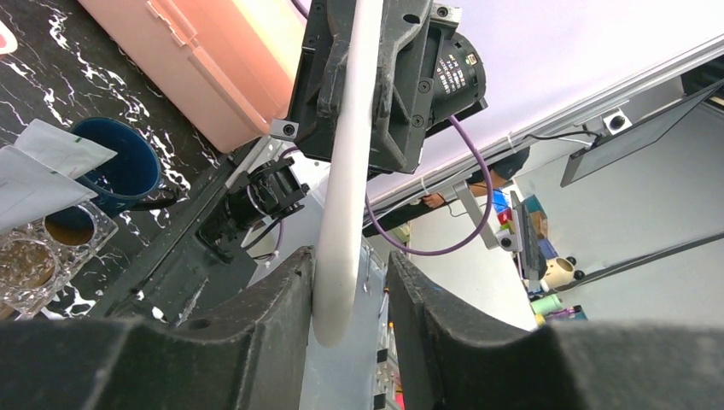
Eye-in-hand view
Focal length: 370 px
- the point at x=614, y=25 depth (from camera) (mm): 668
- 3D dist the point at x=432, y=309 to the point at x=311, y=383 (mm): 601
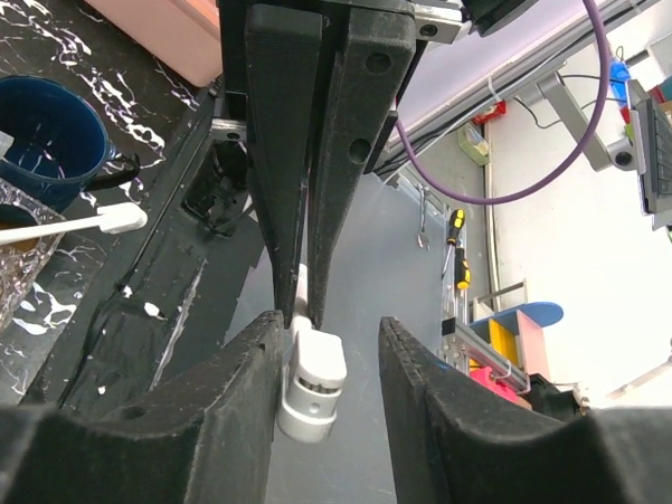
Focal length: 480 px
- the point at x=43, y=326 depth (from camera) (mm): 399
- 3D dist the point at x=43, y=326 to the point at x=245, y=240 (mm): 252
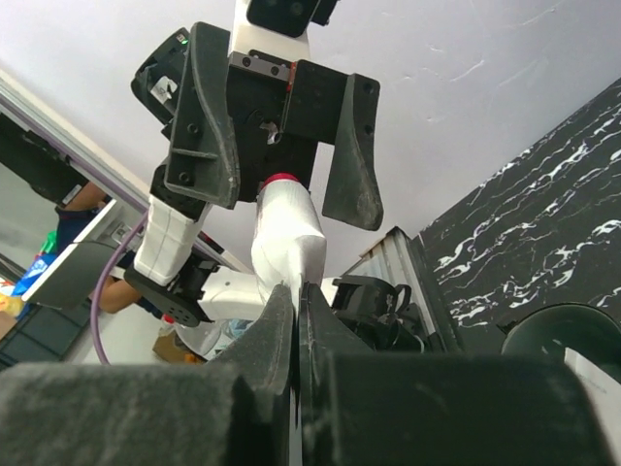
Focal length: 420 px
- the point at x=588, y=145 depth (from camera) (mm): 581
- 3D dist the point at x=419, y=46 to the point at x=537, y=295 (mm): 426
